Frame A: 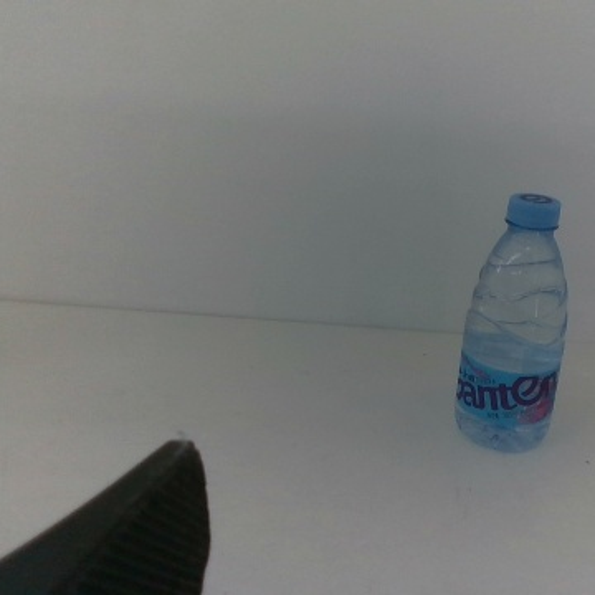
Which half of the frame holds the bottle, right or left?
right
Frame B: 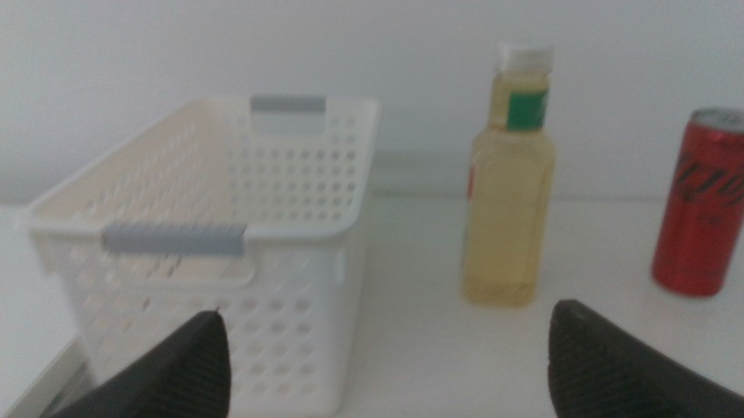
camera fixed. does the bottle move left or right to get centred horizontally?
left
